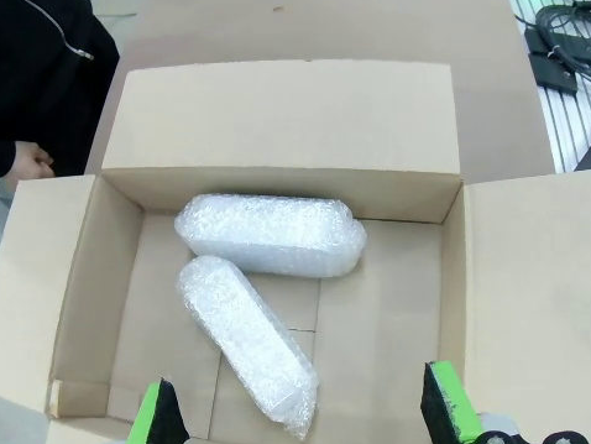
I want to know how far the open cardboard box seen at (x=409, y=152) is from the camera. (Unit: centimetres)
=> It's roughly 38.1cm from the lens.
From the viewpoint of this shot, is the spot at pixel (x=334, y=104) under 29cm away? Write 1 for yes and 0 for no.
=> 0
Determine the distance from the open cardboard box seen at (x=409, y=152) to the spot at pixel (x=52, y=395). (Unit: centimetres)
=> roughly 38.6cm
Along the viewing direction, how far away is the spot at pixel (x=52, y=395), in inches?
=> The camera is 13.4in from the spot at pixel (x=52, y=395).
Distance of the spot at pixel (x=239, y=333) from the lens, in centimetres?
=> Roughly 36.7cm from the viewpoint.
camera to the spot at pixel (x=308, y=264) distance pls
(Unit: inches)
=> Approximately 16.3in.
